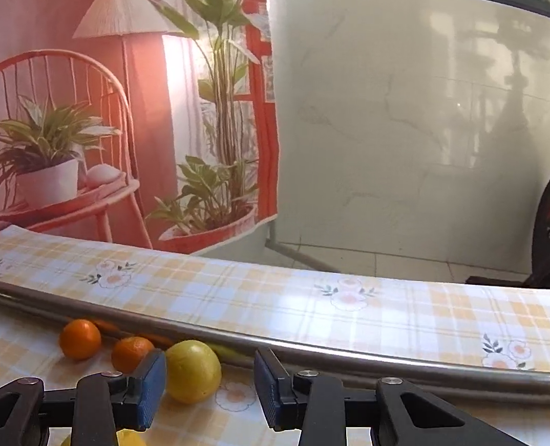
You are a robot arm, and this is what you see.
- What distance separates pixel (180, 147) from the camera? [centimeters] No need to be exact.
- about 93 cm
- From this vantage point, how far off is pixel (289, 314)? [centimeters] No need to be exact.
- about 36 cm
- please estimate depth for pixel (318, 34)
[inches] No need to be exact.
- about 45 in
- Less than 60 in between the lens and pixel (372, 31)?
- yes
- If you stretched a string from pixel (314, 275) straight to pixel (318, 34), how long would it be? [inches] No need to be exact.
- about 39 in
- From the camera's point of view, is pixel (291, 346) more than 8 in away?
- yes
